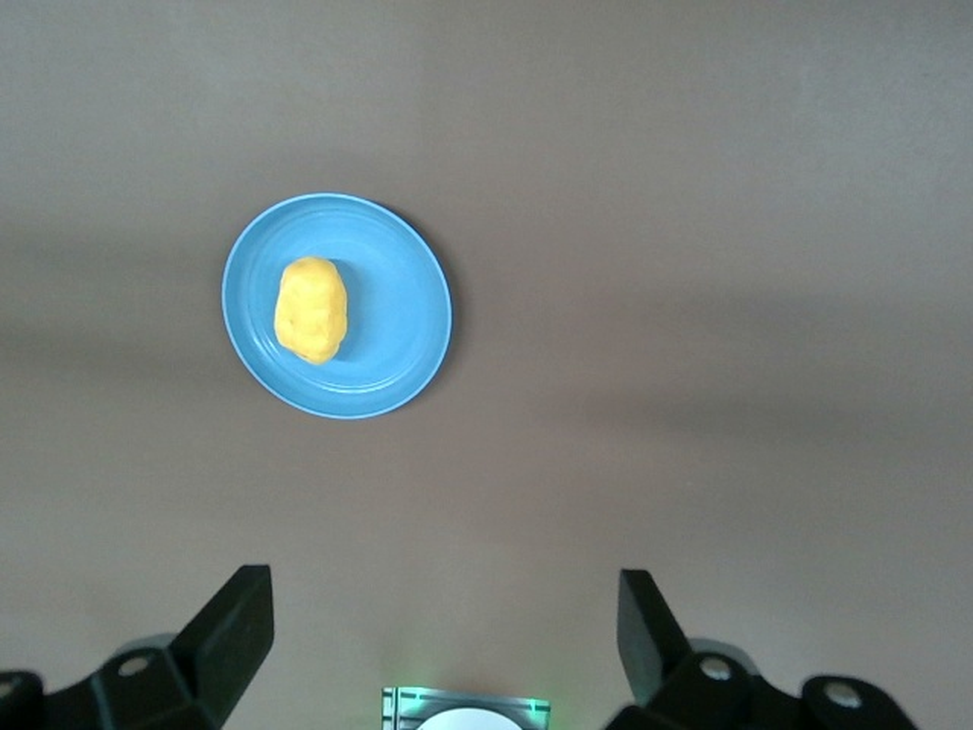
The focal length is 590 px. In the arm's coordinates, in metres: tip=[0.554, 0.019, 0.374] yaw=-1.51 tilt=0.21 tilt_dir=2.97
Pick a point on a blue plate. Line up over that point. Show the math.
Blue plate: at (389, 356)
Spot straight below the gripper: (493, 303)
Gap right in the image ~ -0.094 m
Gap up in the image ~ -0.048 m
Image right, in the arm's axes = (cos(yaw), sin(yaw)) = (cos(-1.51), sin(-1.51)) = (0.061, -0.998)
Image up, in the arm's axes = (-sin(yaw), cos(yaw)) = (0.998, 0.061)
Move = gap right * image right + gap up * image up = -0.094 * (0.061, -0.998) + (-0.048) * (0.998, 0.061) = (-0.054, 0.091) m
Target = tip + move = (0.554, 0.019) + (-0.054, 0.091) = (0.500, 0.110) m
Distance to move = sqrt((-0.054)**2 + 0.091**2) = 0.106 m
Lined up already (within 0.02 m)? 0.106 >= 0.02, so no
